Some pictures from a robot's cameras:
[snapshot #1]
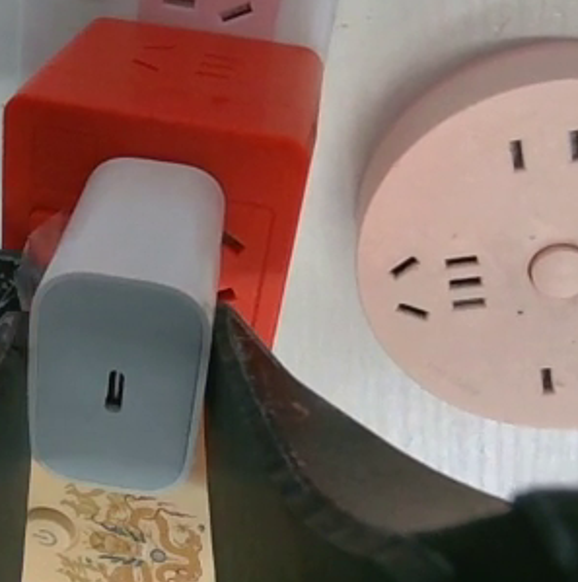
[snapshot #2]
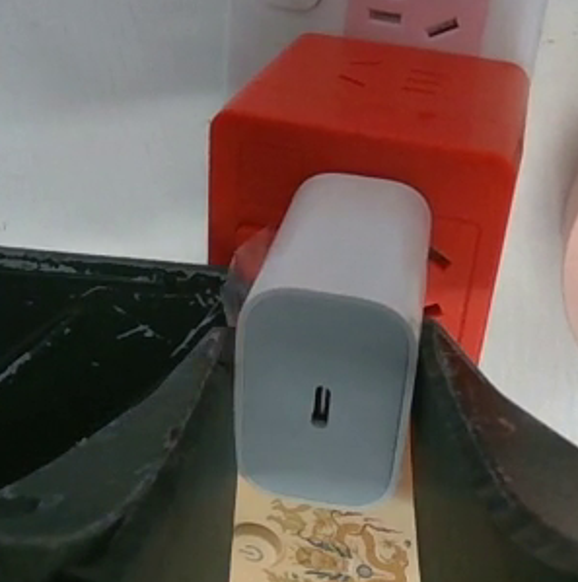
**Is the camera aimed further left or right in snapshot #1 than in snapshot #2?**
right

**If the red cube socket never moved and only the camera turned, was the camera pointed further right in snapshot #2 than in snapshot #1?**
no

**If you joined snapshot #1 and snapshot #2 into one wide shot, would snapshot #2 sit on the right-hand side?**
no

